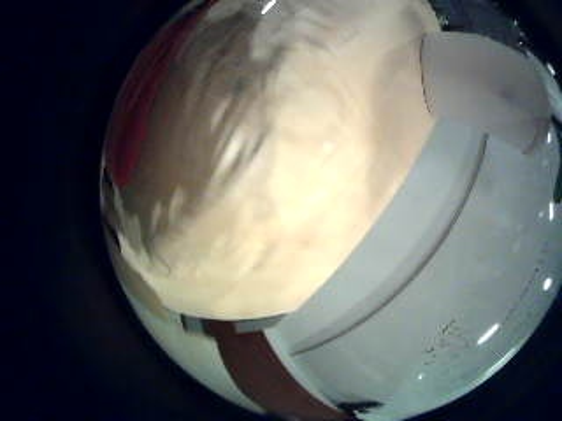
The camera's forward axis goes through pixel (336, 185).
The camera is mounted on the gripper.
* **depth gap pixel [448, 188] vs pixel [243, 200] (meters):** 0.429
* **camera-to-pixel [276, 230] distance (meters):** 0.115
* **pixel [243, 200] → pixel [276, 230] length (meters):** 0.046
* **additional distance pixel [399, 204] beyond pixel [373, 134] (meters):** 0.502
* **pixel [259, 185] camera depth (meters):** 0.088
